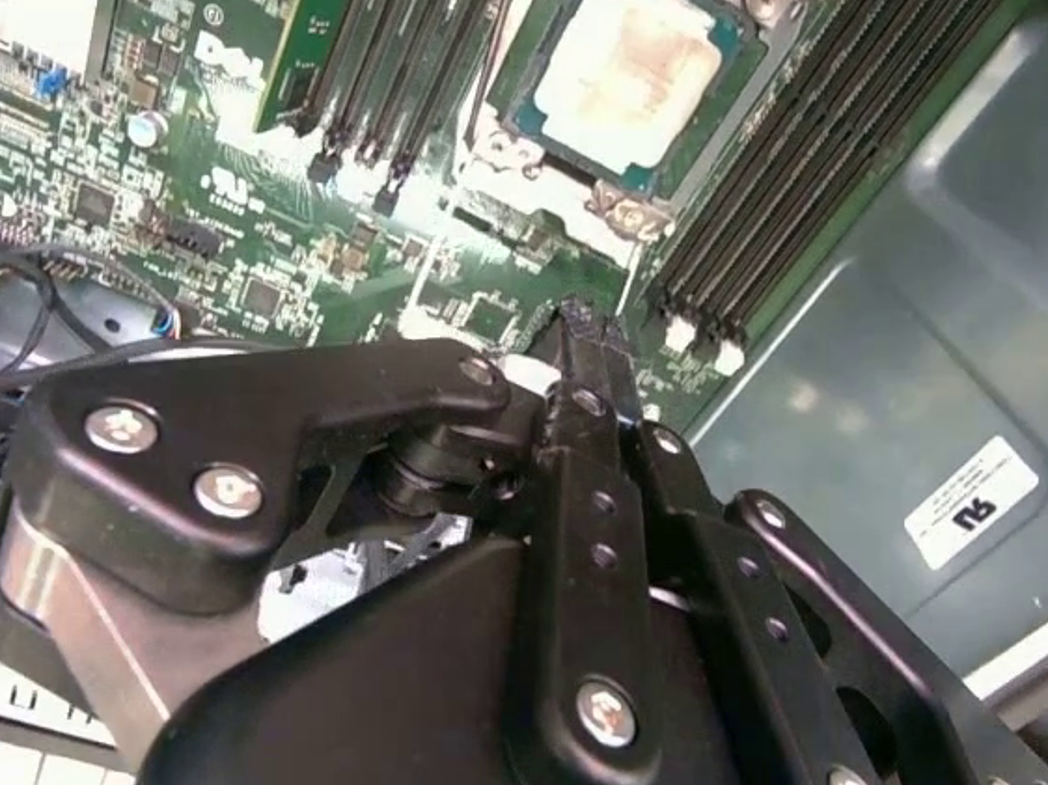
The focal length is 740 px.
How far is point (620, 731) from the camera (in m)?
0.06
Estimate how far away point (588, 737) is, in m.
0.06
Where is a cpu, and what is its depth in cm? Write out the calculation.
Location: (634, 62)
Edge pixels: (561, 34), (693, 111)
Size in pixels = sqrt((693 - 561)^2 + (111 - 34)^2) = 153 px
Real size ≈ 4.4 cm
Depth = focal length * real size / size in pixels = 740 * 4.4 / 153 = 21.3 cm
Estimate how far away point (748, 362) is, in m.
0.27
